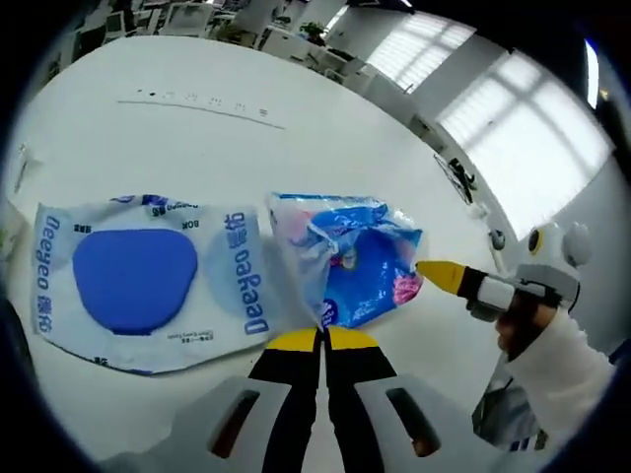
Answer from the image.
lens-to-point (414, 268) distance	0.186 metres
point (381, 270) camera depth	0.171 metres
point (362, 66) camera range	2.072 metres
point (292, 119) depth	0.329 metres
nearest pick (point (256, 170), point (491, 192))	point (256, 170)
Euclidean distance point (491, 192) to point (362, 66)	2.227 metres
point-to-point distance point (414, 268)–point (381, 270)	0.042 metres
